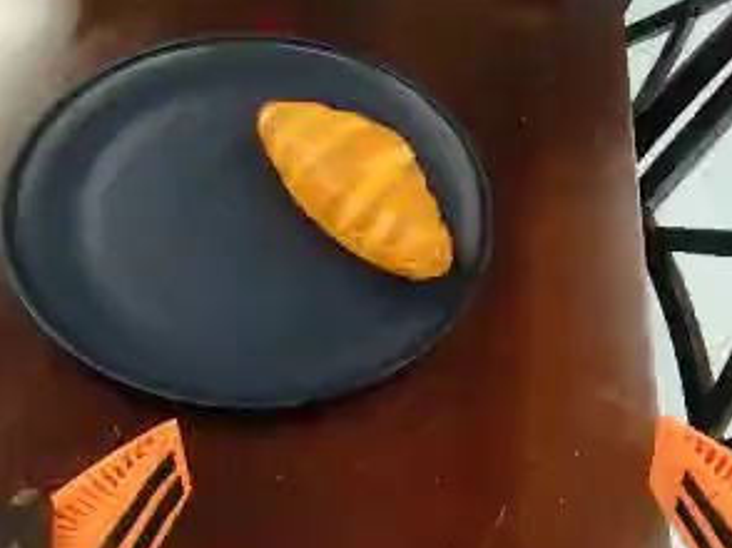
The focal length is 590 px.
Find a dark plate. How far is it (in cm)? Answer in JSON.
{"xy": [160, 232], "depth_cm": 31.8}
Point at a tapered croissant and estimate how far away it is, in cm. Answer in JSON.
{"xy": [359, 188], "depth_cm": 30.6}
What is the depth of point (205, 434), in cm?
27.4
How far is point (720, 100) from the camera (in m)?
0.591
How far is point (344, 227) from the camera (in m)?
0.312
